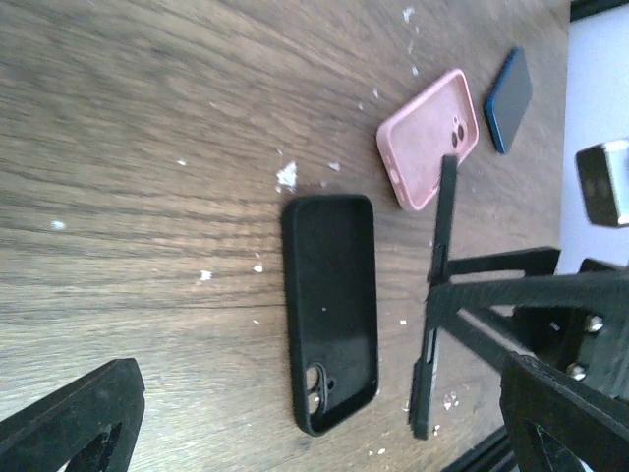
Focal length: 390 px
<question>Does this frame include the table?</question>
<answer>yes</answer>
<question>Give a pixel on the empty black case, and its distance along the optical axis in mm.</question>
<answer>(328,304), 254 mm</answer>
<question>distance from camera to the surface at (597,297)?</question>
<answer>151 mm</answer>
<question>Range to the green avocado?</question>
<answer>This image doesn't seem to have a green avocado in it.</answer>
